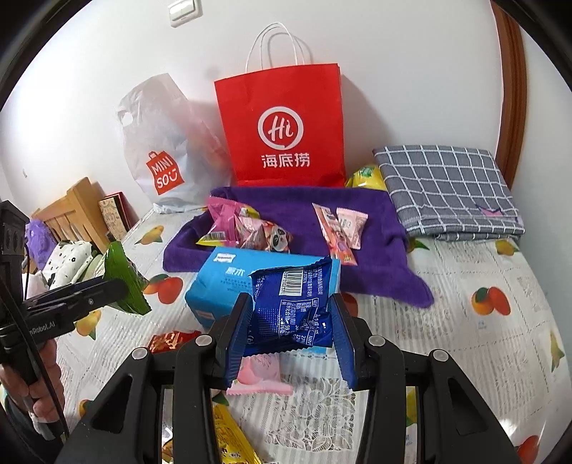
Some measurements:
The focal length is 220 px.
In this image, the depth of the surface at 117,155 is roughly 565 mm.
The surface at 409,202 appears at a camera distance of 332 mm.
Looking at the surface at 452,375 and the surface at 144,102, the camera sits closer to the surface at 452,375.
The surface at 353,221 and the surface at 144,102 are 450 mm apart.
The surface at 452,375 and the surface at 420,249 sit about 292 mm from each other.
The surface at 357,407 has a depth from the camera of 155 mm.
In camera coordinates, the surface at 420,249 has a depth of 302 mm.
